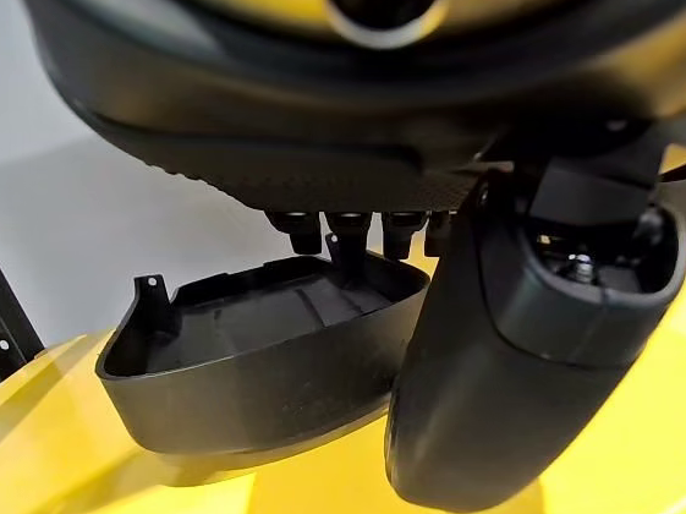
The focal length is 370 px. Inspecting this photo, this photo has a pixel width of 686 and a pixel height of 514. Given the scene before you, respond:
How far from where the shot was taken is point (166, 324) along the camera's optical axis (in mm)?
237

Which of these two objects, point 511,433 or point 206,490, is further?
point 206,490

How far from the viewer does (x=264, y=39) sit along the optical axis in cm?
4.7

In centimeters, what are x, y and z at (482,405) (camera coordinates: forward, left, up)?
(6.2, -2.4, -2.6)

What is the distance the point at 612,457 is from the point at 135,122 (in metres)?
0.137

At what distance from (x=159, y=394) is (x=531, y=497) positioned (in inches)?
4.78

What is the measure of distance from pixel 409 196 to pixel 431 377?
3.8 centimetres

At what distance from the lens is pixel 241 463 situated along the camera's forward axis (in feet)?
0.468

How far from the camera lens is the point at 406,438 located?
78mm

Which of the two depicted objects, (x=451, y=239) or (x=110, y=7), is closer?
(x=110, y=7)

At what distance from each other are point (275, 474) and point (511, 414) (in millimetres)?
104

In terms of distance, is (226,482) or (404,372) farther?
(226,482)

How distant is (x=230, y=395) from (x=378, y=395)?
0.169 ft

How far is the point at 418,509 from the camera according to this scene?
0.100m

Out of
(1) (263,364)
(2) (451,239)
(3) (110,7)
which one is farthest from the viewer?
(1) (263,364)

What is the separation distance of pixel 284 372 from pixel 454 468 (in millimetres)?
69

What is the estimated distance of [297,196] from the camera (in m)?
0.085

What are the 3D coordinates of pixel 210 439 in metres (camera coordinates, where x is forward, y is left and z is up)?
(0.129, 0.046, -0.064)

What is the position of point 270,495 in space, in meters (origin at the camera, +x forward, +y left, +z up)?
(0.123, 0.025, -0.081)

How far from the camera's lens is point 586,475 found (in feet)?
0.307

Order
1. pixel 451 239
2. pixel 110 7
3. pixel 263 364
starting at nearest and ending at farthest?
pixel 110 7
pixel 451 239
pixel 263 364

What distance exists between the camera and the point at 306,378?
0.125m

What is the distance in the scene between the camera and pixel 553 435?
2.36 inches
